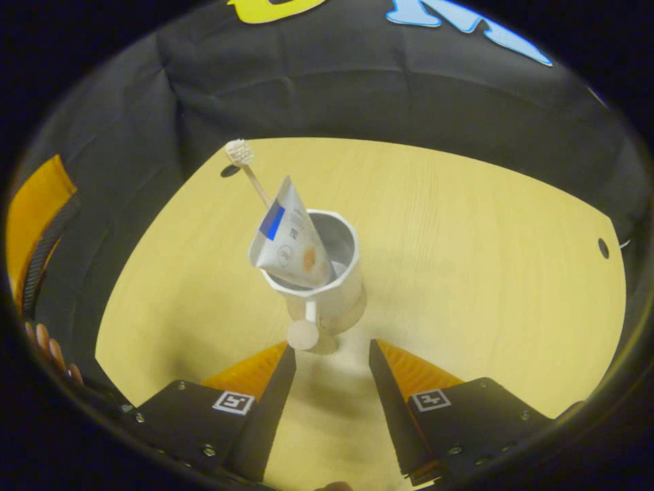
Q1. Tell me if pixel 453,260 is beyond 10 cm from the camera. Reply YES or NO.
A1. YES

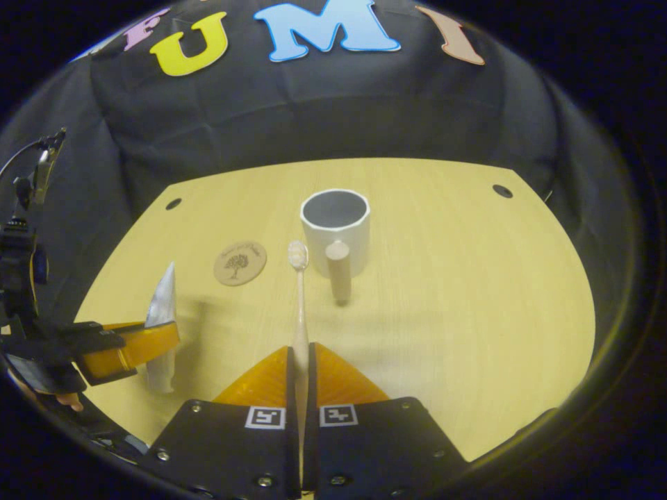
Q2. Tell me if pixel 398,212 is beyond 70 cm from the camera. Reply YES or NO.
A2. NO

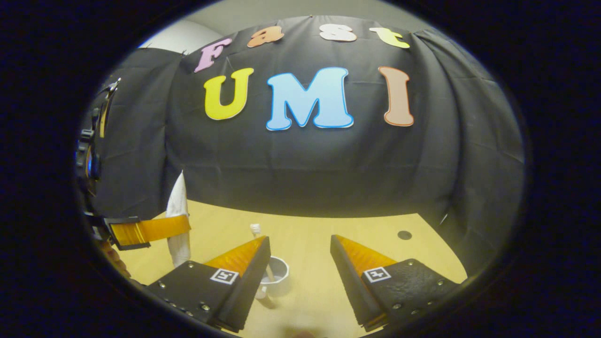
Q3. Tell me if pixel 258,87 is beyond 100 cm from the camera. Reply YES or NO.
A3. NO

